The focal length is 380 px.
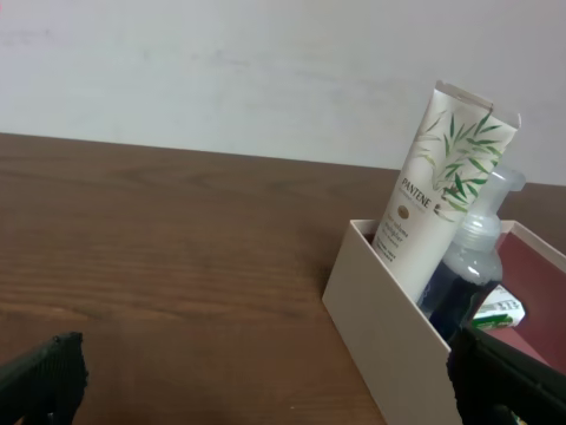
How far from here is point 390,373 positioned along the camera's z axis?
269 mm

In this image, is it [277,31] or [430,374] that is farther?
[277,31]

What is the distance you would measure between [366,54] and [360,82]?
0.040 metres

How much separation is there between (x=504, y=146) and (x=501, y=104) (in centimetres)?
54.5

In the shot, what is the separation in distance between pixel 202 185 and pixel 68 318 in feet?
0.841

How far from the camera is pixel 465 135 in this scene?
0.235m

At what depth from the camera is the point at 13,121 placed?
0.515 meters

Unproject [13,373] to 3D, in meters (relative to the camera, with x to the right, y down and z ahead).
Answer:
(-0.052, 0.031, 0.070)

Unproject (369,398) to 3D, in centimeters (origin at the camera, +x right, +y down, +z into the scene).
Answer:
(6.4, 13.9, 28.9)

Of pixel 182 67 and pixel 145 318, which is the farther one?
pixel 182 67

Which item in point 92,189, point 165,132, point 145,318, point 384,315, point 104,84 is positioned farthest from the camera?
point 165,132

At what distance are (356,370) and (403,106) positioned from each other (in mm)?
467

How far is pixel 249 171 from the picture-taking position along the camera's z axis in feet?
1.893

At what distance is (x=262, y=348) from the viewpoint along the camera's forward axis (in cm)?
30.6

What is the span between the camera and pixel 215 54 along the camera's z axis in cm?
52.9

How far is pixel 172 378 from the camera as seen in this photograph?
267mm

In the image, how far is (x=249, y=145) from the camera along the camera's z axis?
616 millimetres
